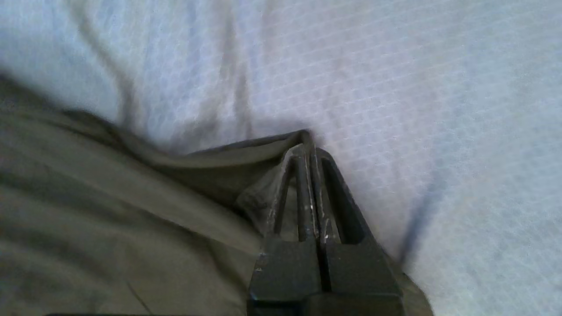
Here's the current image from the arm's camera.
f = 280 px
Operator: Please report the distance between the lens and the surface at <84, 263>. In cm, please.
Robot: approximately 18.6 centimeters
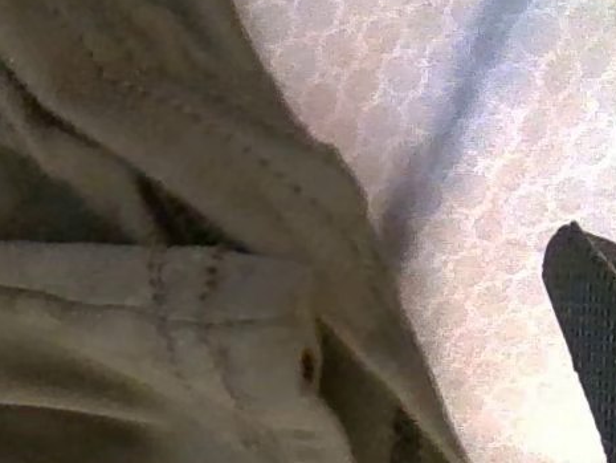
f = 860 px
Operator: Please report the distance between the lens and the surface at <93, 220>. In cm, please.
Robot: approximately 14.3 centimeters
